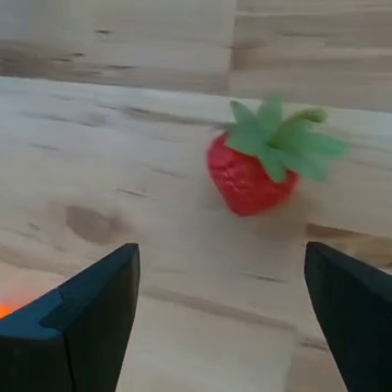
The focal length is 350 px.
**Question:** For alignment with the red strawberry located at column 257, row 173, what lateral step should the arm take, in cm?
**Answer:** 1.3 centimeters to the right.

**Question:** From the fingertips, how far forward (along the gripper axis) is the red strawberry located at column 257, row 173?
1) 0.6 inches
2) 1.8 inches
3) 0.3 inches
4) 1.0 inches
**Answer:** 4)

